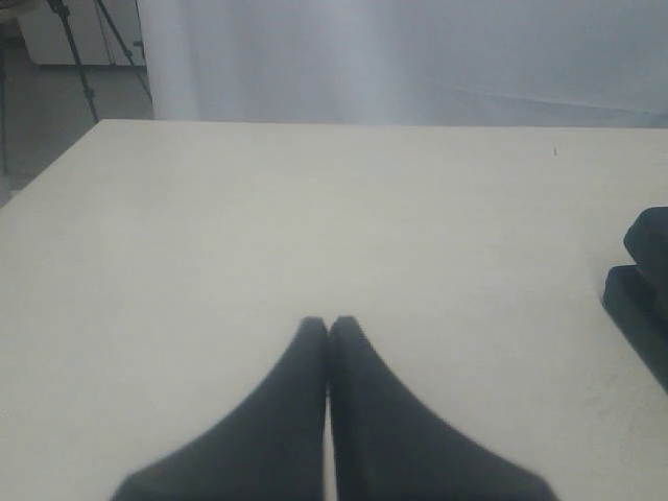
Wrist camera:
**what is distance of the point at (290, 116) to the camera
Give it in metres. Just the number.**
0.931

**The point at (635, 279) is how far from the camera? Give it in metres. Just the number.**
0.358

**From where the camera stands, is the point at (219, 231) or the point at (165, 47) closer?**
point at (219, 231)

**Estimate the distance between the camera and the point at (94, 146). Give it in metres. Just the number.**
0.634

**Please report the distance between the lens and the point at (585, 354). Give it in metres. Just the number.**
0.339

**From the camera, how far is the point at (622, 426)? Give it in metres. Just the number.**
0.293

